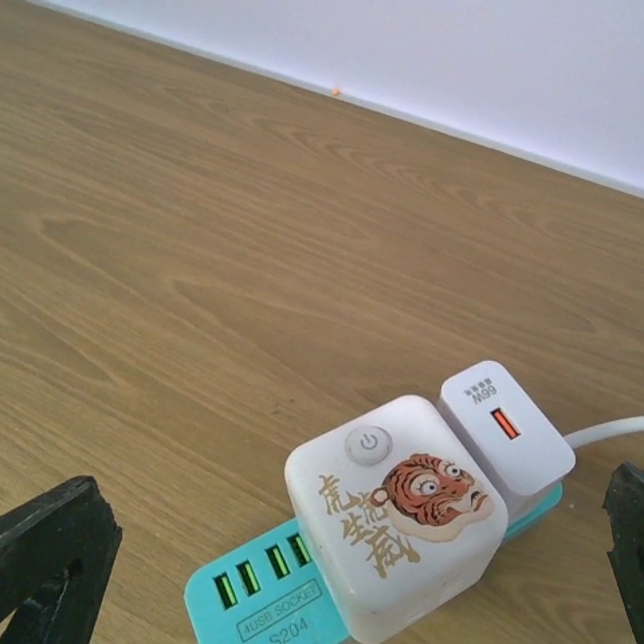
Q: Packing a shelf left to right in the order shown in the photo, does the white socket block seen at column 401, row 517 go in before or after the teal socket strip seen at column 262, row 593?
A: after
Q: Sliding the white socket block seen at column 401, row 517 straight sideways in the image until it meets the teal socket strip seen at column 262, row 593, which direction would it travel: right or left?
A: left
